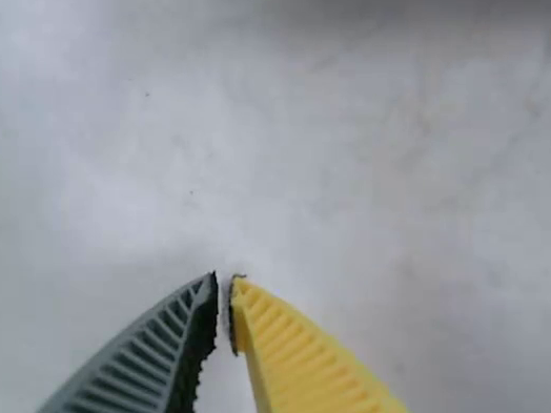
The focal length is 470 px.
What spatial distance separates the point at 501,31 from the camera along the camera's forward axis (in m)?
0.132

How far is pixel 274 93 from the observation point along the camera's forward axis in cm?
13.5

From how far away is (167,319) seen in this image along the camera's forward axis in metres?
0.108

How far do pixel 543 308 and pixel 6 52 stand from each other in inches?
6.66

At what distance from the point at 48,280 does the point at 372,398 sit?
10.1 centimetres

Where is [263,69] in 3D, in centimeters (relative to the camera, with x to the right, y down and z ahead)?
(-0.3, -3.9, 13.5)

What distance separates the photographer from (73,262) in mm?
138

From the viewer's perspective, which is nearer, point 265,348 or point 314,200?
point 265,348

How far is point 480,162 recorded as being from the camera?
0.132 m

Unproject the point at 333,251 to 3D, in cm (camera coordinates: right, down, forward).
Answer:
(1.6, 1.3, 13.4)

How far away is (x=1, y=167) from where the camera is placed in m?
0.139

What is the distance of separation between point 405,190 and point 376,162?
0.011 meters

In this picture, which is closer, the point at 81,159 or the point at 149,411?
the point at 149,411

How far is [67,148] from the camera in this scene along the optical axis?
138mm

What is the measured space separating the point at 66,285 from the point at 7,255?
2.0 centimetres

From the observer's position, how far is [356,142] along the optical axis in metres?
0.134

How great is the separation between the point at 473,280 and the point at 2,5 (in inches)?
6.19

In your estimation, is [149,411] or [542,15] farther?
[542,15]

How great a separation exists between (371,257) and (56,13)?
0.116 metres

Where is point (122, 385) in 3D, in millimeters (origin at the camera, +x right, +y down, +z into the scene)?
(-28, 33, 86)

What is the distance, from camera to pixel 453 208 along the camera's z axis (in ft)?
0.436
